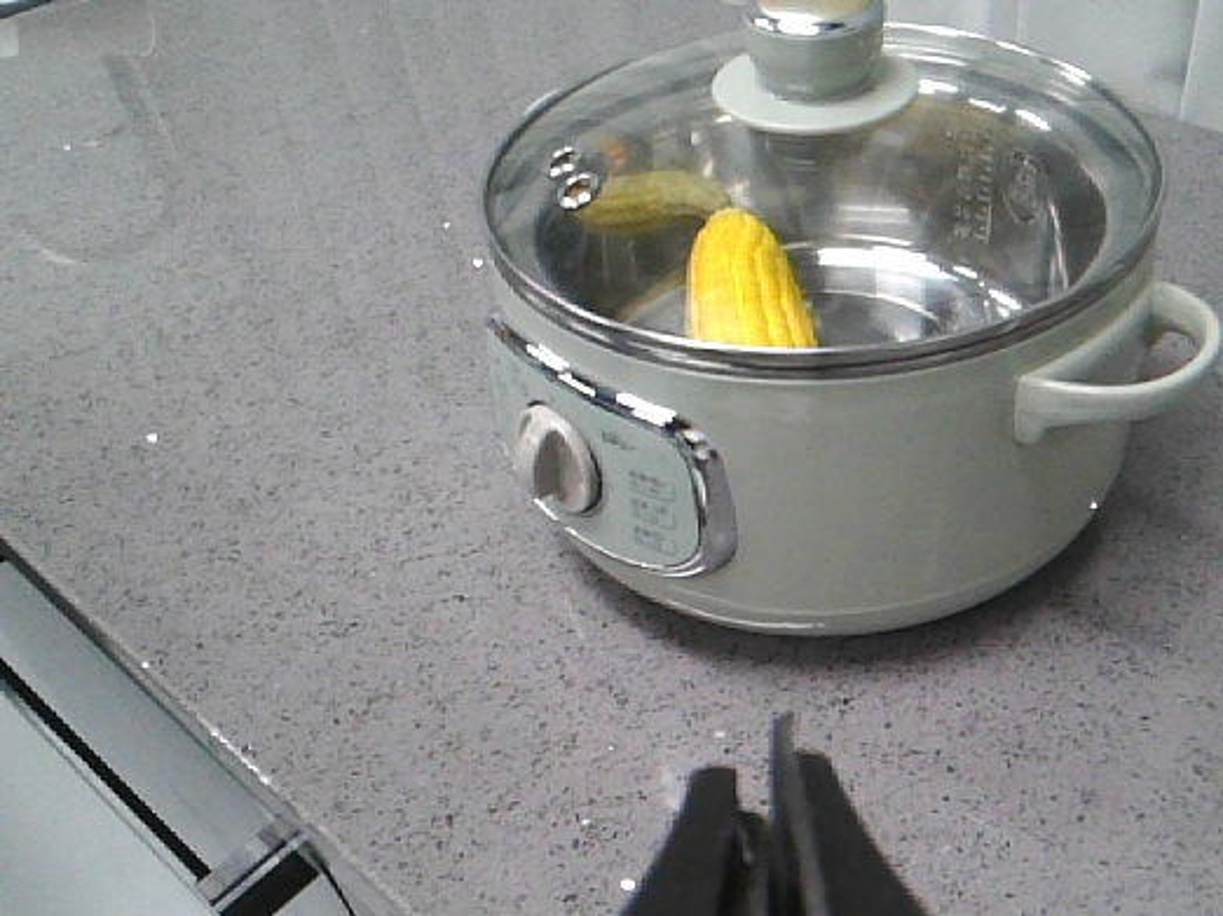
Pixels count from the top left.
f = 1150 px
> To line the corn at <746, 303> up vertically with the round knob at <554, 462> in the picture, must the corn slide to the left?
Options: no | yes
yes
> If someone named the wrong side of the round knob for the corn from the camera's view, which side would a correction say: right or left?
Options: right | left
right
> If this photo were placed immediately to the right of another photo, would the pot at <954, 188> be closer to the join than to this photo's outer edge?
Options: no | yes
no
> If you crop this photo a little at a time from the top edge, which of the round knob or the corn gets cut off first?
Options: the round knob | the corn
the corn
